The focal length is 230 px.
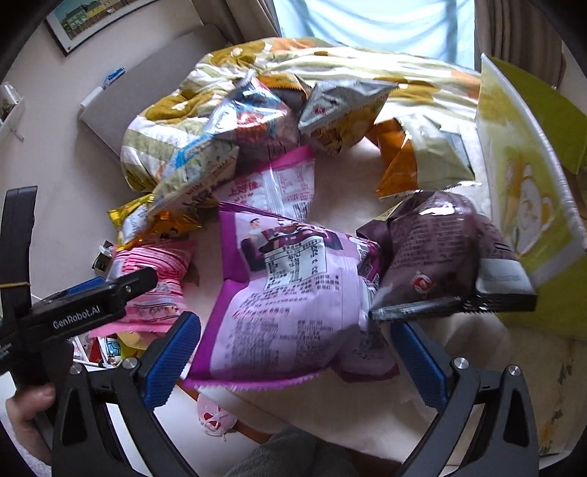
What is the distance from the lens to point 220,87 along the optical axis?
79.7 centimetres

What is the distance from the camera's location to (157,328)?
18.0cm

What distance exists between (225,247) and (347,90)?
0.186m

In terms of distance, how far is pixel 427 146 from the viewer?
0.162 meters

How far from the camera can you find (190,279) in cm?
23.1

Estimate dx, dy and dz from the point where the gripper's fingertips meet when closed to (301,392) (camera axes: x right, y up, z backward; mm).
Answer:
(4, -76, -24)

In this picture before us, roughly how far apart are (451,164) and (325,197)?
0.134m

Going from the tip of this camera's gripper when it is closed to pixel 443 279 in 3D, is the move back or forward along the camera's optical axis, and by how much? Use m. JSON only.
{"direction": "back", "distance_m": 0.029}

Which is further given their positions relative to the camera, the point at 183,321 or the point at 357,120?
the point at 357,120

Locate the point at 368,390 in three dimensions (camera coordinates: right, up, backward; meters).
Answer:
(0.056, -0.107, -0.141)

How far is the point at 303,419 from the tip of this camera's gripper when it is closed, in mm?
98

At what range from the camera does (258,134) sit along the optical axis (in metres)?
0.190

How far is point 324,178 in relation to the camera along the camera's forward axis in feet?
0.785

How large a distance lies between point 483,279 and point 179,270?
266mm

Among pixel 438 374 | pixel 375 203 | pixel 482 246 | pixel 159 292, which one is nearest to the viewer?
pixel 438 374

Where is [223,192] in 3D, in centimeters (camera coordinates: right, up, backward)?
(-6.7, 5.4, -20.2)

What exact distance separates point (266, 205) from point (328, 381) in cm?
15.3

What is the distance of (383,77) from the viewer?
0.590 metres

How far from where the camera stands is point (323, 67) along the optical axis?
2.274ft

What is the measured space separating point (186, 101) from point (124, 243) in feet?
3.147

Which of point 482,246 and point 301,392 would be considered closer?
point 482,246

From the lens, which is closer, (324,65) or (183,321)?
(183,321)

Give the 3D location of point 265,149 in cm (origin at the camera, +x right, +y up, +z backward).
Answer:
(-2.9, 9.7, -20.2)

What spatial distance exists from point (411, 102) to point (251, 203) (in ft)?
2.076

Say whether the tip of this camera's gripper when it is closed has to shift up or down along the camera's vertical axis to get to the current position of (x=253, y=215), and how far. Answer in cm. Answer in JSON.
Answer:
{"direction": "up", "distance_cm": 5.8}

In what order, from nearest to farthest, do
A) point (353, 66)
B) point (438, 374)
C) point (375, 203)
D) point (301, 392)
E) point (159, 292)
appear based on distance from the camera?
point (438, 374) → point (301, 392) → point (159, 292) → point (375, 203) → point (353, 66)

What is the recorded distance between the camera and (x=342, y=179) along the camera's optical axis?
232mm
